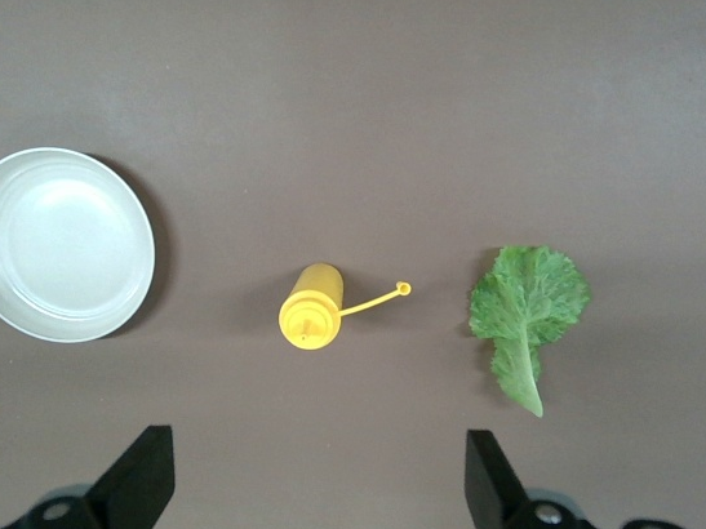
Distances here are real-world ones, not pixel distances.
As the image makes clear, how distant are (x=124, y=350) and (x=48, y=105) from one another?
0.869 feet

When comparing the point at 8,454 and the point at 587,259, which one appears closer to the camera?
the point at 587,259

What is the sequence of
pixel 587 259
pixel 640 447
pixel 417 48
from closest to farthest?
1. pixel 417 48
2. pixel 587 259
3. pixel 640 447

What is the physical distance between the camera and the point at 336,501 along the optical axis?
0.572 metres

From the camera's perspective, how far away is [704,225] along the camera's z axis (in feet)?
1.632

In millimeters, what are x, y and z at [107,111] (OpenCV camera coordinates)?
(-246, -154, 498)

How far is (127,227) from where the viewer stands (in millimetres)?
514

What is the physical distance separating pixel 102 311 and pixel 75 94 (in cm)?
22.3

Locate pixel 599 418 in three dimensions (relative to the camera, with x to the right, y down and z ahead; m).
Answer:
(0.270, 0.169, 0.542)

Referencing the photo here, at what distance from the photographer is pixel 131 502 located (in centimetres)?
12.2

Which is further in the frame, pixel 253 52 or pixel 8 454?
pixel 8 454

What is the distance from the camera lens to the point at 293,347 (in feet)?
1.767

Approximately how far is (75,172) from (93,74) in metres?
0.099

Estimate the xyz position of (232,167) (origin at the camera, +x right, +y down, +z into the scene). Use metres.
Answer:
(-0.121, -0.099, 0.505)

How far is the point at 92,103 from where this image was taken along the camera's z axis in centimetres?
49.7

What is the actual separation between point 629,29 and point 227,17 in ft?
1.260

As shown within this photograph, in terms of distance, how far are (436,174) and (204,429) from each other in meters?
0.376

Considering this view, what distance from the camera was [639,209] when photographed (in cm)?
49.7

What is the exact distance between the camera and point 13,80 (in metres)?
0.496

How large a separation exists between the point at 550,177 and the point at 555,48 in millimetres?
123

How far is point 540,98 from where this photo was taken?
1.578ft

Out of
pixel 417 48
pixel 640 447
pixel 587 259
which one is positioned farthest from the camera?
pixel 640 447

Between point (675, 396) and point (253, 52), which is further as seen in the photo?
point (675, 396)
